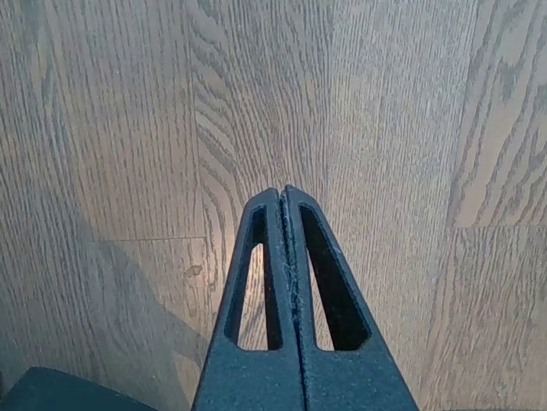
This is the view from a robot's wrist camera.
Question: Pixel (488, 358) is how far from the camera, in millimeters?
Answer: About 551 mm.

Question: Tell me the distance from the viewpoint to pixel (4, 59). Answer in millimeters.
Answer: About 405 mm.

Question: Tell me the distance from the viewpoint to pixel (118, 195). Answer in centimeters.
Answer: About 45.7 cm.

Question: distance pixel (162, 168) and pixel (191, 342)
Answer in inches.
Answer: About 8.2 in.

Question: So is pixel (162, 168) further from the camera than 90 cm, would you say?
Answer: Nope.

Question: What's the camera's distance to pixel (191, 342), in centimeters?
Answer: About 52.6 cm.

